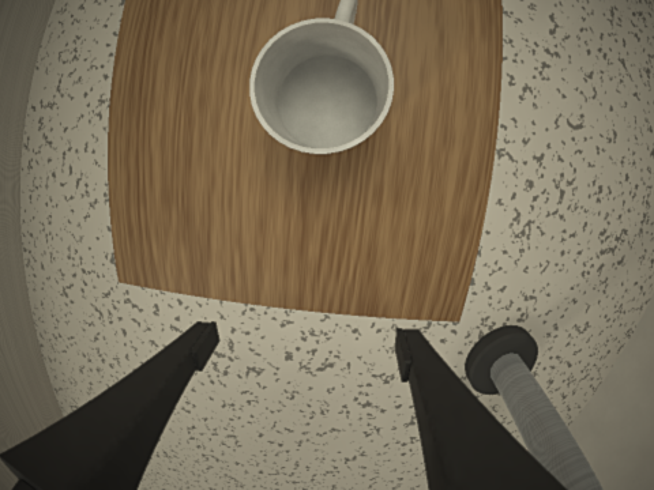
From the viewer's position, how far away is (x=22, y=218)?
29.5cm

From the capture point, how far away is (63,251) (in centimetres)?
30.4

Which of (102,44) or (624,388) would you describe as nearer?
(102,44)

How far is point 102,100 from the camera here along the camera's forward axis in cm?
24.8

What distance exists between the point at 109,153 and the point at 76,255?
0.14m

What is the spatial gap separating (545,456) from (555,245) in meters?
0.21

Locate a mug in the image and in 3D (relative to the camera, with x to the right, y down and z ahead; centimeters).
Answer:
(322, 83), at (-0.4, -13.4, 23.6)

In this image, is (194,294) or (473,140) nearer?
(473,140)

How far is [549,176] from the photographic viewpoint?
0.25 metres

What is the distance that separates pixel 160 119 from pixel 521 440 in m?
0.64

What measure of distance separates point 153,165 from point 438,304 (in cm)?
31.2

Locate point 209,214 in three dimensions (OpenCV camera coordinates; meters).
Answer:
(-0.111, -0.029, 0.279)

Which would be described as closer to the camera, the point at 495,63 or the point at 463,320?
the point at 495,63

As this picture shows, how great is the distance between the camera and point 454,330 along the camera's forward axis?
30.3 cm

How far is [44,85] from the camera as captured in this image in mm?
240

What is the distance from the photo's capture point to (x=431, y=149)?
0.824ft

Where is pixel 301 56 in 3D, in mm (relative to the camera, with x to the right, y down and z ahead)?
(-21, -150, 217)

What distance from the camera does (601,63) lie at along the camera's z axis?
20.4 centimetres
